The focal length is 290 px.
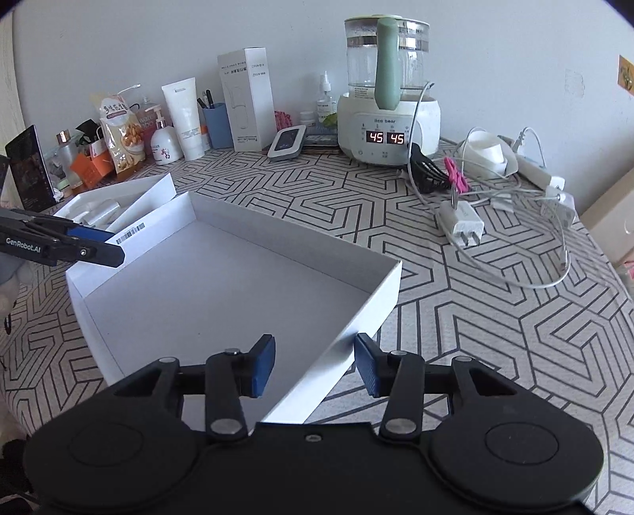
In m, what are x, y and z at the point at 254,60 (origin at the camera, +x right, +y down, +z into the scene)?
(-0.105, -0.392, 0.433)

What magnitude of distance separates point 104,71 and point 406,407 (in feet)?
3.352

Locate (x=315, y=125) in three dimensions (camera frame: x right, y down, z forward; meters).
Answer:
(0.009, -0.320, 0.582)

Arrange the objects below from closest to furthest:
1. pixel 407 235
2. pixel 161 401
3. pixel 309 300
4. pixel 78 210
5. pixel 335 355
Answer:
pixel 161 401 → pixel 335 355 → pixel 309 300 → pixel 407 235 → pixel 78 210

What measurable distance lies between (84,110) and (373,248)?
1007mm

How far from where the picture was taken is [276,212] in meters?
0.378

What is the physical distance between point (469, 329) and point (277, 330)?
0.153 m

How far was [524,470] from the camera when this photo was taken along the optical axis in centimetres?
3.5

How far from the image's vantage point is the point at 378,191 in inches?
15.61

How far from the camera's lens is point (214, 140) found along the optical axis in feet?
1.947

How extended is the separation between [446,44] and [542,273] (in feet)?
1.567

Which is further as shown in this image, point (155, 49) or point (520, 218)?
point (155, 49)

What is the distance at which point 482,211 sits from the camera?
0.338 m

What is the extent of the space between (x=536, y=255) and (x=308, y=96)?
53.0cm

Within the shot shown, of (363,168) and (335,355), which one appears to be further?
(363,168)

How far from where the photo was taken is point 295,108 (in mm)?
579

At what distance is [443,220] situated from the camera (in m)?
0.305

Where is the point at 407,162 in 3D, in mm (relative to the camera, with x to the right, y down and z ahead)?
(135, -156, 378)

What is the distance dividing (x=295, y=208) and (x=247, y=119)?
273 millimetres

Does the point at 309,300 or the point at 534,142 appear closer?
the point at 309,300

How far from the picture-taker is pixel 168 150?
1.888 feet

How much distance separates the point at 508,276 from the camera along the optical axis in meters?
0.251

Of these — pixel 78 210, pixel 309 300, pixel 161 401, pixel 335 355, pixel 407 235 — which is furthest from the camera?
pixel 78 210
